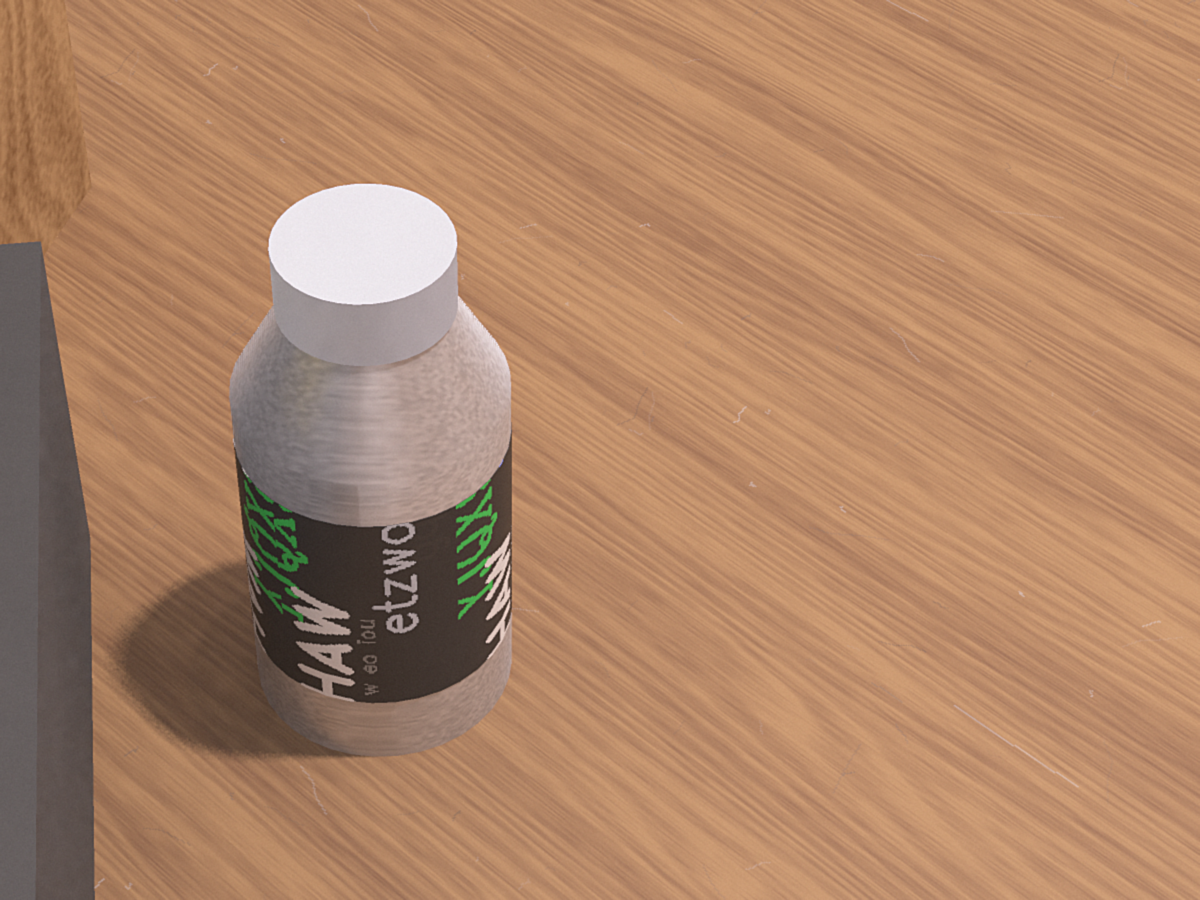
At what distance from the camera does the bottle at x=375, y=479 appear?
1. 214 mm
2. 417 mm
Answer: 2
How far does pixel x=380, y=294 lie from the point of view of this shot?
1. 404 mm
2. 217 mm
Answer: 1
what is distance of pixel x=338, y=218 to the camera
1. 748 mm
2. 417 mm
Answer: 2
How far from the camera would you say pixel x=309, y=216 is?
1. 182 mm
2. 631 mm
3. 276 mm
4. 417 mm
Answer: 4
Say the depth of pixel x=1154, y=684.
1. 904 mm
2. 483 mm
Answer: 2
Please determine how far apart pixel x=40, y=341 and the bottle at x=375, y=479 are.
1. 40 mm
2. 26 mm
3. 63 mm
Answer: 3
